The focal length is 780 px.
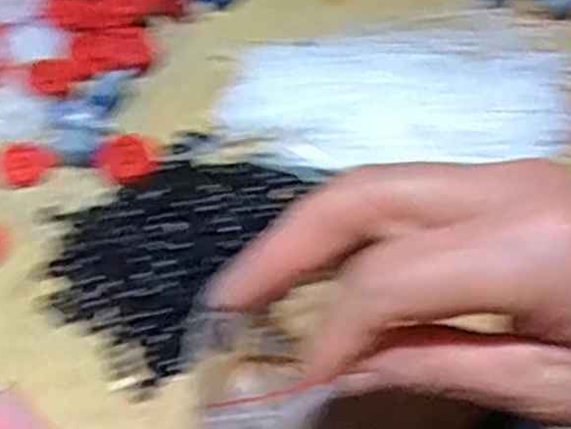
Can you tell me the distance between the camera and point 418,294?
0.195 m

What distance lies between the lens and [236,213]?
41.1 centimetres

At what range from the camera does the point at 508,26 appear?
524 mm

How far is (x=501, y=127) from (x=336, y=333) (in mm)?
293

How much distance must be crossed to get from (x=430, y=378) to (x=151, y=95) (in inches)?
11.98

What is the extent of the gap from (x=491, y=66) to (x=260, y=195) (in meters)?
0.179

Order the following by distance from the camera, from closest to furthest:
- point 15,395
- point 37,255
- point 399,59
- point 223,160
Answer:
point 15,395 < point 37,255 < point 223,160 < point 399,59

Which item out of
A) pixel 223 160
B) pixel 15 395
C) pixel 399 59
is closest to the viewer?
pixel 15 395

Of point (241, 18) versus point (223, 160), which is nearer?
point (223, 160)

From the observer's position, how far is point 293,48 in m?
0.498

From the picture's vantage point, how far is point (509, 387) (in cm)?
21.0

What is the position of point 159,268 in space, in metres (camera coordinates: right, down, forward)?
(-0.063, 0.027, 0.384)

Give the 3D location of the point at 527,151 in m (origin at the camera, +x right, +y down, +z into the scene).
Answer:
(0.138, -0.037, 0.460)

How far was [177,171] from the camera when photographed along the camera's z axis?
433mm

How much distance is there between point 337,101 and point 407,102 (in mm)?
42

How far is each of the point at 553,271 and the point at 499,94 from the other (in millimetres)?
309

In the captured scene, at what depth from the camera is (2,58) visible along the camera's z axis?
0.467 m

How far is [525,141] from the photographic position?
458 millimetres

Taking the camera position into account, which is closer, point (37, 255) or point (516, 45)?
point (37, 255)

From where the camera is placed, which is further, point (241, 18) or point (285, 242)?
point (241, 18)

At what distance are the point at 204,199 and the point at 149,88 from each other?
98mm

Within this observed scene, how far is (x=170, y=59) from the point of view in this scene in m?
0.489

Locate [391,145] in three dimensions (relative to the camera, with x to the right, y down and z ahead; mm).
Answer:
(60, -40, 450)
